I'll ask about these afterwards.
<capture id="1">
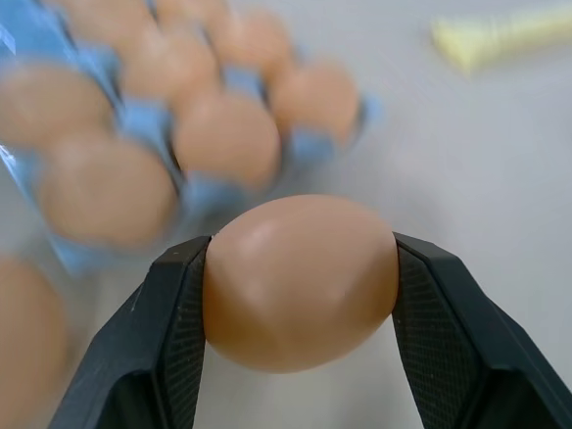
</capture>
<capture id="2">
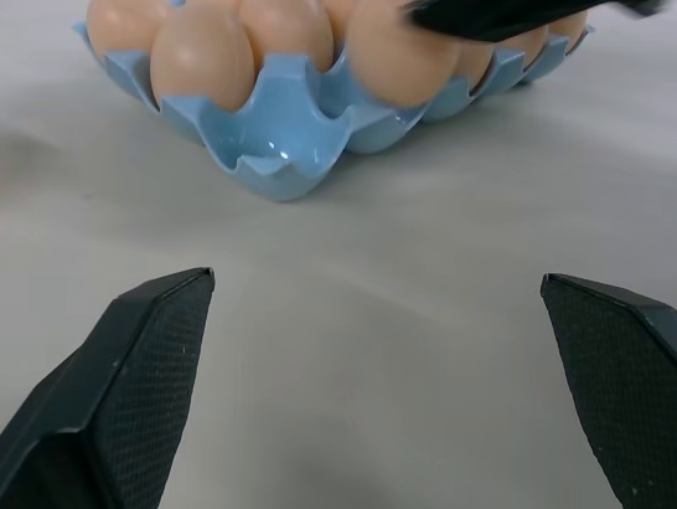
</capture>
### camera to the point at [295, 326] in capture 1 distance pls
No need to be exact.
Its depth is about 78 millimeters.

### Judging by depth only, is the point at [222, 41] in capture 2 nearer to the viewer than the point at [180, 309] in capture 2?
No

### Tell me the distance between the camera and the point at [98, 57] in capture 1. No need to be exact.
Approximately 162 millimeters.

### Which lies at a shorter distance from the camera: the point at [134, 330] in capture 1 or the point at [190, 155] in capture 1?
That would be the point at [134, 330] in capture 1.

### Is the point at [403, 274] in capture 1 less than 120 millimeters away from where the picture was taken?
Yes

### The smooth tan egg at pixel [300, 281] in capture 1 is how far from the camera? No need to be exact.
80 millimeters.

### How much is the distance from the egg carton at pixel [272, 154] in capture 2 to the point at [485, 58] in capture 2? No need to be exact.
They're about 98 millimeters apart.

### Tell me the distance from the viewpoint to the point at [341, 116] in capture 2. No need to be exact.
Around 178 millimeters.

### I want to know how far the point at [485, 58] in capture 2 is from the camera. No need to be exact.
Close to 201 millimeters.

